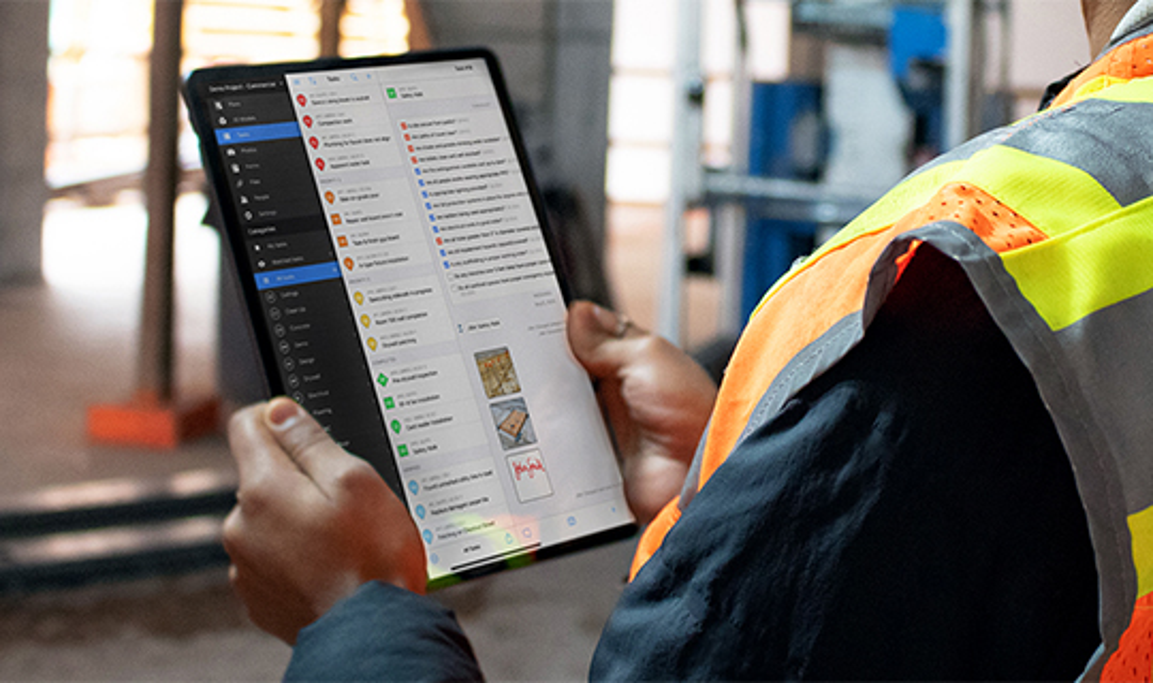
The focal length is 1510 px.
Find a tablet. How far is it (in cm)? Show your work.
Pixel: (415, 293)
Edges: (291, 67), (551, 553)
Size in the image = √((551 − 291)² + (553 − 67)²) = 551 px
Real size ≈ 28.7 cm
Distance from the camera = focal length × real size / size in the image = 1510 × 28.7 / 551 = 78.7 cm
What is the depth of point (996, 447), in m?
0.553
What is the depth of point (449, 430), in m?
0.773
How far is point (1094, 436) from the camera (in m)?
0.533
